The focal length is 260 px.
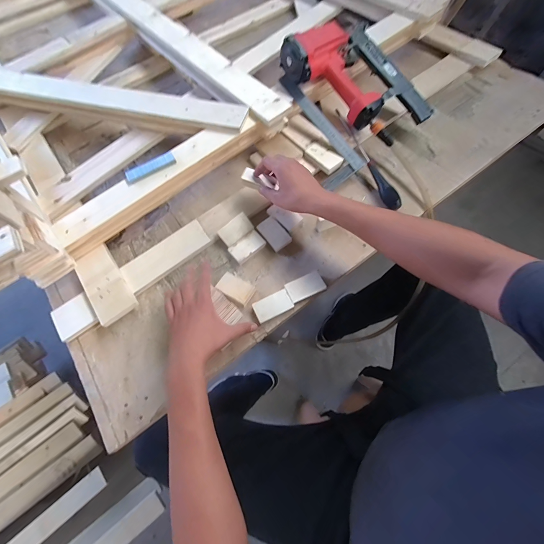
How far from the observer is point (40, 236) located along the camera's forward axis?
457 mm

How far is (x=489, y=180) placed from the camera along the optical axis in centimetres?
129.6

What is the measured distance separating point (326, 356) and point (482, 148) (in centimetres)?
84.2

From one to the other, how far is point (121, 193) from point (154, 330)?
0.297 m

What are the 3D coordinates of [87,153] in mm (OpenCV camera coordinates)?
(-517, -332, 737)

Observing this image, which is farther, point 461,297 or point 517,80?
point 517,80

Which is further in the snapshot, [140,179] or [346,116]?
[346,116]

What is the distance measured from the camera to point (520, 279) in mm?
284

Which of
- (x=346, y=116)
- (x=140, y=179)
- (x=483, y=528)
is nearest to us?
(x=483, y=528)

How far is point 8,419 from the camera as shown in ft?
3.149

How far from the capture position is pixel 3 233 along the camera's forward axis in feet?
1.060

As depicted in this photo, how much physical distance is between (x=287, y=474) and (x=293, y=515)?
0.059 m

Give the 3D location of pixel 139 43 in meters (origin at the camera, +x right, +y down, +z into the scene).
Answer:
(-0.468, -0.809, 0.932)

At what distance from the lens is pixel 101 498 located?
34.34 inches

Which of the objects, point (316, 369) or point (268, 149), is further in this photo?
point (316, 369)

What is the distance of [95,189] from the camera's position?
65.9 cm

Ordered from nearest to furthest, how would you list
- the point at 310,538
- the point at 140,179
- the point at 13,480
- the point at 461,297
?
the point at 461,297
the point at 310,538
the point at 140,179
the point at 13,480

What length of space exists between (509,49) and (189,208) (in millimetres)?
2285

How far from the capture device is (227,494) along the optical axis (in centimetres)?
32.7

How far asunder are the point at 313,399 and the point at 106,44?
56.22 inches

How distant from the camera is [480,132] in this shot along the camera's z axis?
2.112 feet

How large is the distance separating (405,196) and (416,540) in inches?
21.85

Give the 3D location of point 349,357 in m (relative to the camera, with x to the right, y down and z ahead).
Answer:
(0.317, 0.353, 1.081)
